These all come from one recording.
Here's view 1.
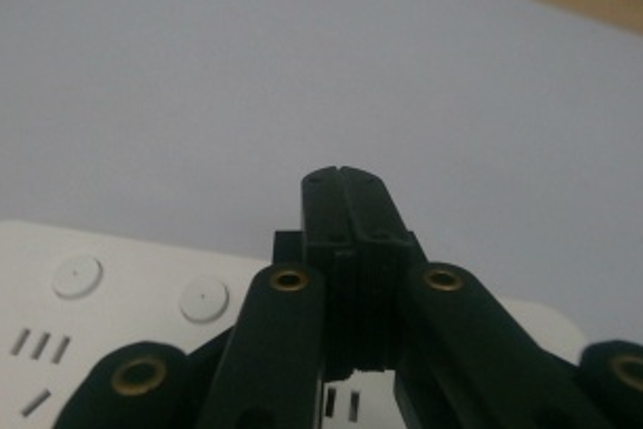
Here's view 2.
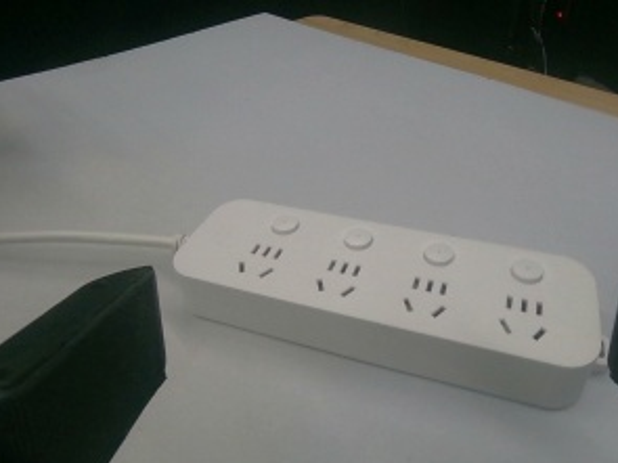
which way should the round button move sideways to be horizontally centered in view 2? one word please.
left
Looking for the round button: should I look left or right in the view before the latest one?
left
